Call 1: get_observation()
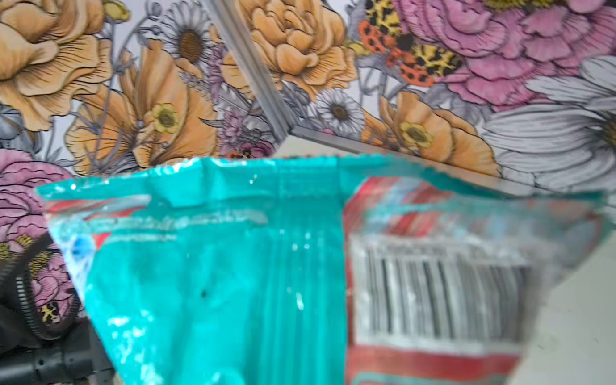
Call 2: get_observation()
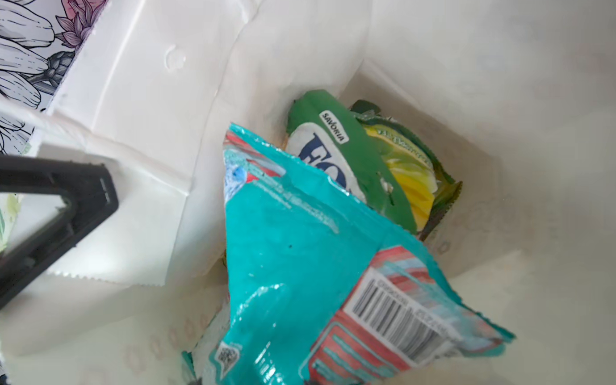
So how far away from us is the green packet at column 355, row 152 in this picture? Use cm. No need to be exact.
17
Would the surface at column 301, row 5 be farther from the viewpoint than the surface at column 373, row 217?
yes
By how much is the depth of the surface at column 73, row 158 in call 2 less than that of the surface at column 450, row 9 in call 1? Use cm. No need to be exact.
33
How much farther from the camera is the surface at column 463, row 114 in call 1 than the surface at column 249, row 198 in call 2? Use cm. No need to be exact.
41
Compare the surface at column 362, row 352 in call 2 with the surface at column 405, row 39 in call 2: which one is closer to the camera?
surface at column 362, row 352 in call 2
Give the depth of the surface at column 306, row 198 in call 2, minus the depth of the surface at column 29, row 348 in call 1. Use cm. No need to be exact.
-11
